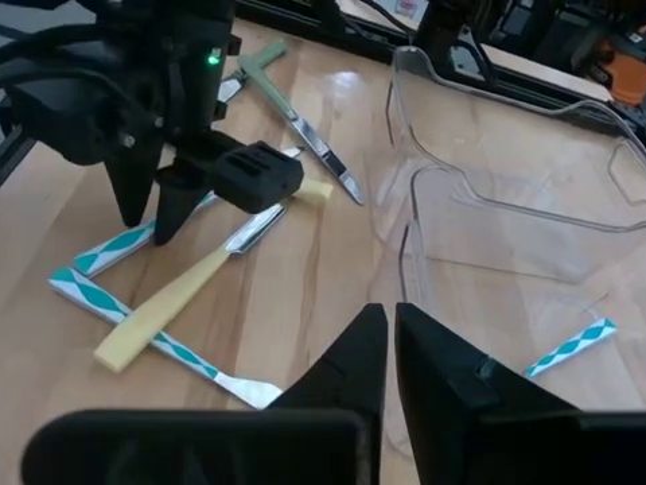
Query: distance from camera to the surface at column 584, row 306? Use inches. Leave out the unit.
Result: 15.3
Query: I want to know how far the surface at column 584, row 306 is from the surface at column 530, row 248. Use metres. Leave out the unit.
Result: 0.076
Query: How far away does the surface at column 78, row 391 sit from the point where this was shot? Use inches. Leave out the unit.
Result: 9.7
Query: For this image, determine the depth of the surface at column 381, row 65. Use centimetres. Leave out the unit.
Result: 57.4
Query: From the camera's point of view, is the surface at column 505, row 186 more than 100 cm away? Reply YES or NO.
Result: NO.
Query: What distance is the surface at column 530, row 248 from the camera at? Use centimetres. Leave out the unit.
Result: 38.5
